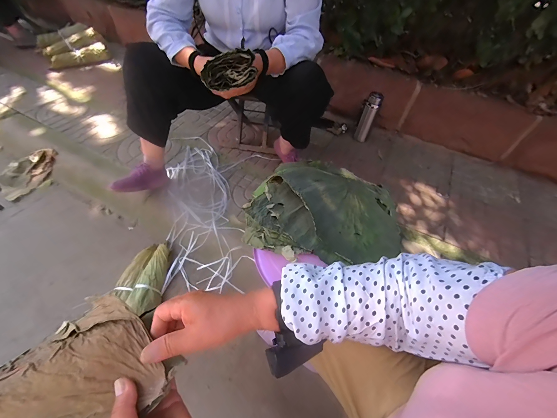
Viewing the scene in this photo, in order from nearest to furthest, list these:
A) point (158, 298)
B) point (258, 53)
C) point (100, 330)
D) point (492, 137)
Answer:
1. point (100, 330)
2. point (258, 53)
3. point (158, 298)
4. point (492, 137)

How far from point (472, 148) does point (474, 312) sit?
1.297m

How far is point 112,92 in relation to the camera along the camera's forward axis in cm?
145.0

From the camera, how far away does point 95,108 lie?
1.382 meters

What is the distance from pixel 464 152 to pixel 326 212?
39.76 inches

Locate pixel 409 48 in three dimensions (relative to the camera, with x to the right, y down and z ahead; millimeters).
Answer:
(693, -847, 1308)

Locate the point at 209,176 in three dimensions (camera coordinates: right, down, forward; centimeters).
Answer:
(-29.8, -14.2, 107.2)

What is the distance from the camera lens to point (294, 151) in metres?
1.055

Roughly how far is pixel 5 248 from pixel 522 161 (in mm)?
2197

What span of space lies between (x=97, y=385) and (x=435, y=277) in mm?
401

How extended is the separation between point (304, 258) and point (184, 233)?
54.3 centimetres

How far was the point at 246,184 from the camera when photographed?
1.093 metres

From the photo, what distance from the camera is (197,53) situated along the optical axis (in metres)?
0.713

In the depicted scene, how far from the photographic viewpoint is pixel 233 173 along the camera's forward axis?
1131 mm

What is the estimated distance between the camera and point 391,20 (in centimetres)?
104.0

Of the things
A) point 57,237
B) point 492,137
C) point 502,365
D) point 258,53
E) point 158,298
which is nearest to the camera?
point 502,365

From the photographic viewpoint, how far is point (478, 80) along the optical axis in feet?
3.745

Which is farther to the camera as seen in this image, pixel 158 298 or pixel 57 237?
pixel 57 237

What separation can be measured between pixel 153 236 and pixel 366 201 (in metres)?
0.810

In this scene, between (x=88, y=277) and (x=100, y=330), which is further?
(x=88, y=277)

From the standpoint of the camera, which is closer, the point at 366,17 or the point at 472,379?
the point at 472,379

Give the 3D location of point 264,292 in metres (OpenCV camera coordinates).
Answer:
(-0.019, 0.111, 0.328)

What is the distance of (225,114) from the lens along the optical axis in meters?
1.414
